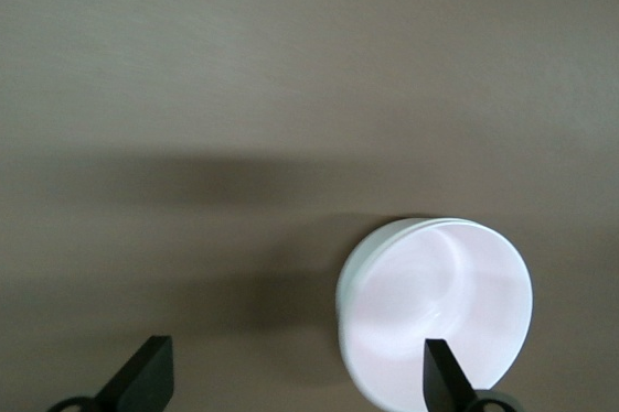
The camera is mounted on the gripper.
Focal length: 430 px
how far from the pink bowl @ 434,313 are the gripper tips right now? 6.4 inches
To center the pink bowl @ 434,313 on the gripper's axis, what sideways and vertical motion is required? right: 3.4 inches, down: 1.5 inches
